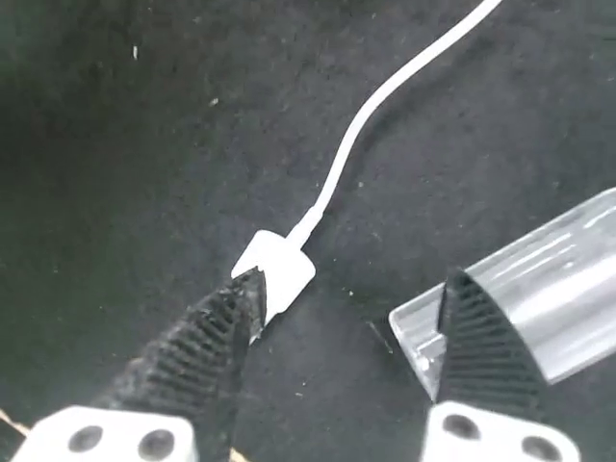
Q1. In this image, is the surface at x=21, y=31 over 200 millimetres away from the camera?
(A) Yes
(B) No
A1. B

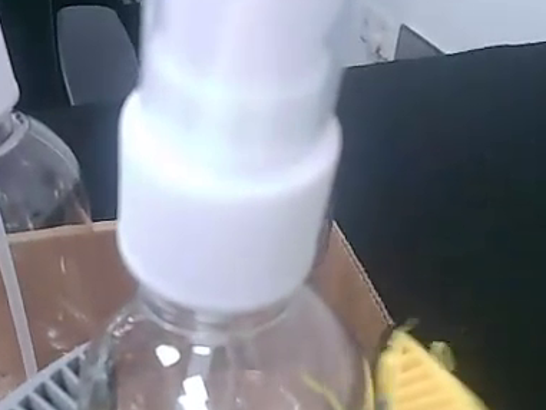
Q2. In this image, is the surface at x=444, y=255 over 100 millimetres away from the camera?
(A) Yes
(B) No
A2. A

